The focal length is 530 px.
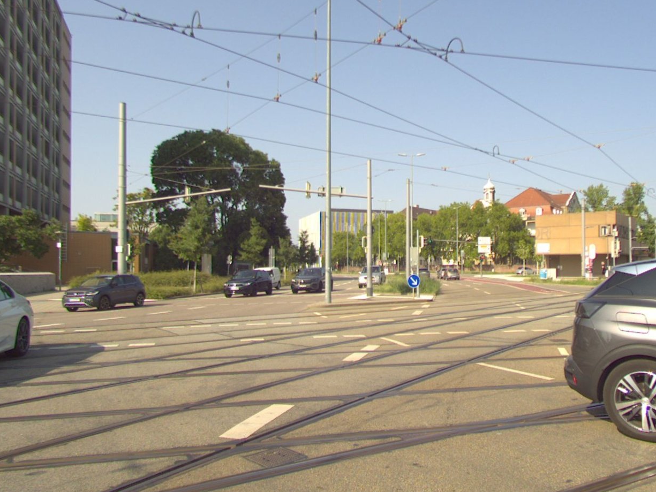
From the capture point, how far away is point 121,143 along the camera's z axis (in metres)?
30.9

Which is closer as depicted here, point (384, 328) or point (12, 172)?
point (384, 328)

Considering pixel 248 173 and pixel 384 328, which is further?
pixel 248 173

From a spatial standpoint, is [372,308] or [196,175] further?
[196,175]

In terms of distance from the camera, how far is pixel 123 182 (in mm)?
30785

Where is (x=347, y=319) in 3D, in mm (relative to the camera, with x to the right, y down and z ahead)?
(552, 1971, 14567)

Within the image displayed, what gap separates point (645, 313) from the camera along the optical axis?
429 centimetres

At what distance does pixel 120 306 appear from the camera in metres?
25.1

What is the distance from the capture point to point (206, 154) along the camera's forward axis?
70.8 metres

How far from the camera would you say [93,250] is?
5392 cm

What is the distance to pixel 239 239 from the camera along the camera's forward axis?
70.4 m

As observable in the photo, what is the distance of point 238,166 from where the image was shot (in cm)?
7497

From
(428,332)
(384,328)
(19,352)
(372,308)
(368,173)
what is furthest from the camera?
(368,173)

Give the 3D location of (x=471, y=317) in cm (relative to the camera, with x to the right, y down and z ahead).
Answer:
(412, 199, 1499)

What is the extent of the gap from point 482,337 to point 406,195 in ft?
82.7

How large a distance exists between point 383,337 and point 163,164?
225ft

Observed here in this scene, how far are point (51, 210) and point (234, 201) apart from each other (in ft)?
84.3

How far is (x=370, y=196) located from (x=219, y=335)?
61.6 feet

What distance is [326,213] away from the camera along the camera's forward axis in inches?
857

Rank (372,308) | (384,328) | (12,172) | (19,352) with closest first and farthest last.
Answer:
(19,352) < (384,328) < (372,308) < (12,172)

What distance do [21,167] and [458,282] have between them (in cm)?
5105

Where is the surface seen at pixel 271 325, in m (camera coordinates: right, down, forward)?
(-1.38, 1.92, 13.40)

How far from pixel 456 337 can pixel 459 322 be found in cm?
327
